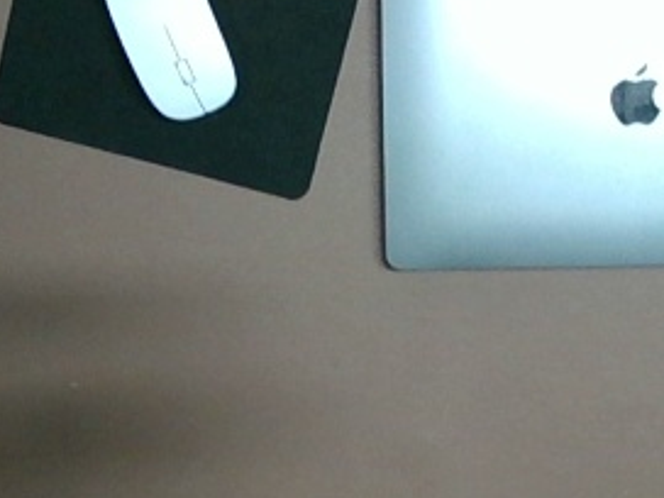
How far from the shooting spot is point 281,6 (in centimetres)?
57.5

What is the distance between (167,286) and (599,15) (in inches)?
12.43

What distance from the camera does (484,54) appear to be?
56.8cm

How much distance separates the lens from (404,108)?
1.886ft

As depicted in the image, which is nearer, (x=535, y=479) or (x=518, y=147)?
(x=518, y=147)

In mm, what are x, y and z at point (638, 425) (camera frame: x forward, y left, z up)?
(607, -196, -113)

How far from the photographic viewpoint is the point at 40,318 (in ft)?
2.012

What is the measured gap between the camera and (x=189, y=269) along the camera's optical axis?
23.78 inches

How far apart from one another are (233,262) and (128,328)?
0.265ft

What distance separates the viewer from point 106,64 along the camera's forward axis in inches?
23.07

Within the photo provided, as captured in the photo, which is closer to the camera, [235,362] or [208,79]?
[208,79]

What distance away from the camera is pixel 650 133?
57.1cm

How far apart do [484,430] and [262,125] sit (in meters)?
0.241

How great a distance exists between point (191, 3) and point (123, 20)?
42 millimetres

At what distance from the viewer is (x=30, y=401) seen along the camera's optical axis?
622 millimetres

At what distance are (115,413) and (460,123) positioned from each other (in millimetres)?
289

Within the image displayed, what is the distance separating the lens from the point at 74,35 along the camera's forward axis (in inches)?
22.98

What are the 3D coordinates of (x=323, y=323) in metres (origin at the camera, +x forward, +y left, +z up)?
(0.606, 0.005, -0.047)

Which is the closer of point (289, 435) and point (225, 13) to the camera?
point (225, 13)

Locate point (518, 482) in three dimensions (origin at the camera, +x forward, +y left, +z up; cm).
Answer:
(61.6, -12.1, -15.0)

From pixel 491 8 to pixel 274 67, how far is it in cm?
13.7
